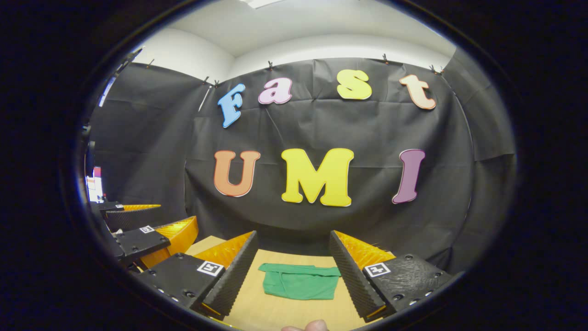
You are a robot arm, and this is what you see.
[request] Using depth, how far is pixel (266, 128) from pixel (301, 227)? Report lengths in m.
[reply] Between pixel (266, 128) and pixel (301, 227), the distance is 0.652 m.
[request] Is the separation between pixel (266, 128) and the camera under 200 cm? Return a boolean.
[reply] true
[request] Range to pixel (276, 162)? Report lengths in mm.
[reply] The distance between the lens and pixel (276, 162) is 772 mm.
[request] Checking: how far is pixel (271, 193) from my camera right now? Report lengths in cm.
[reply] Along the camera's viewing axis, pixel (271, 193) is 75.7 cm out.
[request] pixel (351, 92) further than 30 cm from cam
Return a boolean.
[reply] true
